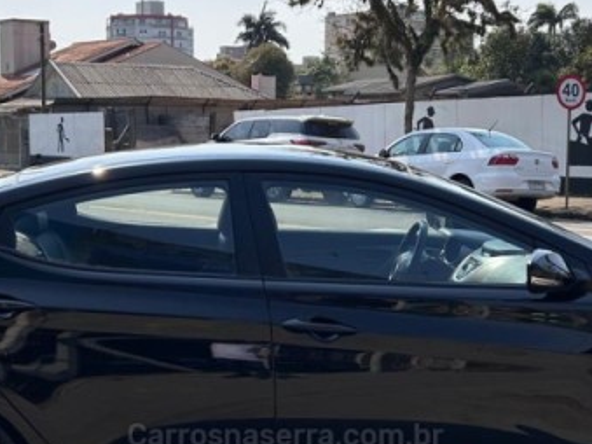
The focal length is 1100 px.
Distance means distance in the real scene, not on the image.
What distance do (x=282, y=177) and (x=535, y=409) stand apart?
1.28m

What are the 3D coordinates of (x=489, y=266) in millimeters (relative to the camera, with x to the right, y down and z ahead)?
(744, 171, 4220)

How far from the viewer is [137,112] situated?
49.7m

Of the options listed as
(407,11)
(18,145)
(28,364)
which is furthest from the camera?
(18,145)

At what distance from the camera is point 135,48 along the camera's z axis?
7021 centimetres

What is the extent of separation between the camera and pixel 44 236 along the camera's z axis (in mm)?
4161

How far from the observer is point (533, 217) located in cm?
440

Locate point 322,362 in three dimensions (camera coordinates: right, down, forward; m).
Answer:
(0.09, 0.51, 4.00)

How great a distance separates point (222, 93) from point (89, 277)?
55892 millimetres

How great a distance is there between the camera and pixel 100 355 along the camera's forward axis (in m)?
3.99

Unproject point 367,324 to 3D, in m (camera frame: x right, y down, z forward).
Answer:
(0.26, 0.37, 4.02)

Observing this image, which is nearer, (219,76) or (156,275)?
(156,275)

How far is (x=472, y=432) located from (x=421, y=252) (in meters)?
0.70

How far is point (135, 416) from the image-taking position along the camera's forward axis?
4.02 m

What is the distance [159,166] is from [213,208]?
0.90 ft

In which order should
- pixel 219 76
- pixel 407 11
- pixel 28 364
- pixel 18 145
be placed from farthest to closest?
pixel 219 76 > pixel 18 145 > pixel 407 11 > pixel 28 364

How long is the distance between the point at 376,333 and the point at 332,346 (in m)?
0.17

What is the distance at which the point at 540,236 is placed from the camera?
13.8 feet

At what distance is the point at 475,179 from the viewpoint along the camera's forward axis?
2032 centimetres

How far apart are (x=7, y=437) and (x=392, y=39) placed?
27.5 metres

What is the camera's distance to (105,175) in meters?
4.27

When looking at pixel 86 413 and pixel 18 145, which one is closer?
pixel 86 413

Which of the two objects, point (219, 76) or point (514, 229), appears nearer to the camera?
point (514, 229)
